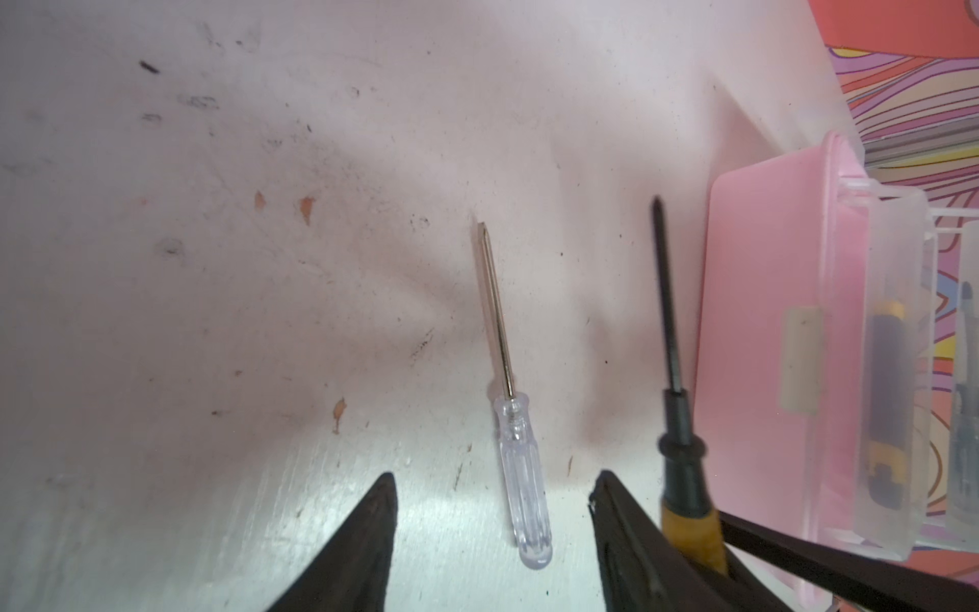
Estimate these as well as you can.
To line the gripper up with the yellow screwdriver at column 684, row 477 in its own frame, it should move 2.7in right and 0.8in down.
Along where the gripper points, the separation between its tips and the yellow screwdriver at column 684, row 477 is 0.8in.
